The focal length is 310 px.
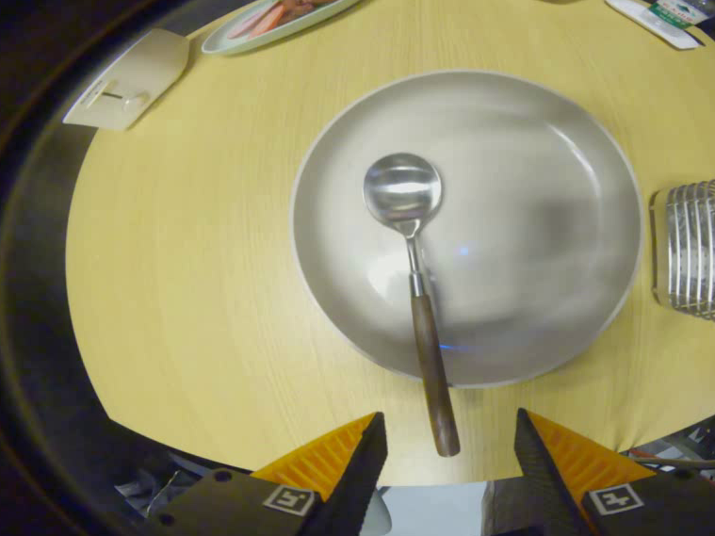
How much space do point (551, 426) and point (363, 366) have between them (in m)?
0.130

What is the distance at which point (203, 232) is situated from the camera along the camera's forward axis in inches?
9.23

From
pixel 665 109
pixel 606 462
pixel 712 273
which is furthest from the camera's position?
pixel 665 109

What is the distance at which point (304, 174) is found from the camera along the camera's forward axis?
0.173 metres

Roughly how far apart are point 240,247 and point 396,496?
1.295m

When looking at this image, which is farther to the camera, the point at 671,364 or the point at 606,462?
the point at 671,364

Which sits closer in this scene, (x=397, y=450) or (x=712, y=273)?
(x=712, y=273)

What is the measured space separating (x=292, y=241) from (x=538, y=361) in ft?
0.523

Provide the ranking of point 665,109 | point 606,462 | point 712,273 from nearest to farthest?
1. point 606,462
2. point 712,273
3. point 665,109

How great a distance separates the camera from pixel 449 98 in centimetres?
16.8

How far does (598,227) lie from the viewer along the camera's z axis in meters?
0.147

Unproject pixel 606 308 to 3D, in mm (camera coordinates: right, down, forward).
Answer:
(141, 24, 134)

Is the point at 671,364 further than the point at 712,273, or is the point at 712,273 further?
the point at 671,364

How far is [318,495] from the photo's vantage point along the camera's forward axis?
0.066 m

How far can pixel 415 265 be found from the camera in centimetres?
16.5

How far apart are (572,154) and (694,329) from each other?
7.58 inches

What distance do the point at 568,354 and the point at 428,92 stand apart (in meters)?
0.205

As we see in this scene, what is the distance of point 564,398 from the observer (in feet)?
0.533

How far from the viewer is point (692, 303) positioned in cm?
9.9

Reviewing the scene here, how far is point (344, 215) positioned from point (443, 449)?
0.166 meters

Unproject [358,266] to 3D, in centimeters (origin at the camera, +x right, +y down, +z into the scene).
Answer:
(0.0, -0.1, 18.9)

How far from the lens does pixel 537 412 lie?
0.552 ft

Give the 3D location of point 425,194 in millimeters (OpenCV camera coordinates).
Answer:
(37, -49, 172)
